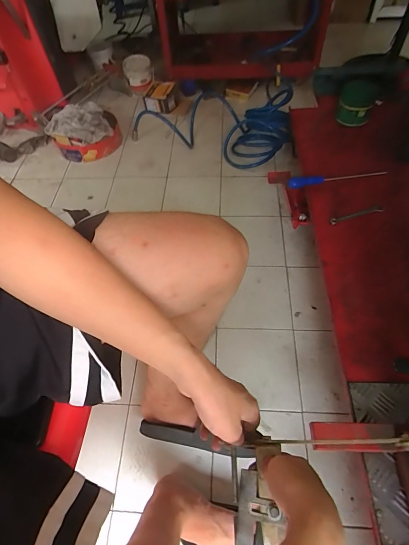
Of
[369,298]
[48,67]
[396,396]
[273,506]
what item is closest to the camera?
[273,506]

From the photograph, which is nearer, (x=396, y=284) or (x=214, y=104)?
(x=396, y=284)

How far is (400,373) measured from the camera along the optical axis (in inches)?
22.28

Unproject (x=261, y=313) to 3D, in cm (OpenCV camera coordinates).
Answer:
(15.1, 10.7, 84.6)

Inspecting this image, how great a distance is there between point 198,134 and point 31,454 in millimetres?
1153

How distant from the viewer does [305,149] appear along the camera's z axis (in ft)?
3.371

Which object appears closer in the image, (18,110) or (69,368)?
(69,368)

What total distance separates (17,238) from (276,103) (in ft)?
3.765

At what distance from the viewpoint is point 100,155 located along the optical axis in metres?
1.211

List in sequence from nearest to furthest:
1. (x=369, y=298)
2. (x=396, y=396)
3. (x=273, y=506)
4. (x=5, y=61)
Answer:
(x=273, y=506) → (x=396, y=396) → (x=369, y=298) → (x=5, y=61)

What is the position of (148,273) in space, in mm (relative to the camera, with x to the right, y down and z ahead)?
(-61, 1, 344)

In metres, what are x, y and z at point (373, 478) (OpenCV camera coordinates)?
(0.259, 0.316, 0.490)

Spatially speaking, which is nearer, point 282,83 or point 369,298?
point 369,298

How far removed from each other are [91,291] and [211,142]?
3.520 ft

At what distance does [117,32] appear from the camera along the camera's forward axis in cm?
152.8

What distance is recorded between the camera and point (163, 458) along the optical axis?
2.237 feet

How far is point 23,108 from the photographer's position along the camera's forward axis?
1.278m

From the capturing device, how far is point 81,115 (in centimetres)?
120.4

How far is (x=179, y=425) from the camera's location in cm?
64.1

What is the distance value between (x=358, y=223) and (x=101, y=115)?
104.8 cm

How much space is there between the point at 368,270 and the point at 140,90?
123.6 centimetres

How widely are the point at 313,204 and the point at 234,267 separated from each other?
548 millimetres

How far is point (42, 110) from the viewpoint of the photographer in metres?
1.293
